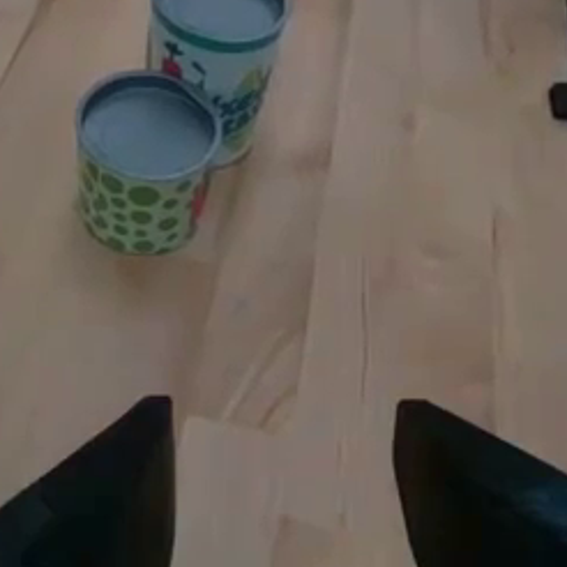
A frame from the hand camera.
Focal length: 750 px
gripper opening for the green-dotted can at pixel (148, 130) (inches) ... 2.1
camera-to-green-dotted can at pixel (148, 130) distance (inches) ... 13.1
the silver-topped can at pixel (220, 3) camera range (inches) ... 13.4
the green-dotted can at pixel (148, 130) len (inches) ... 3.2
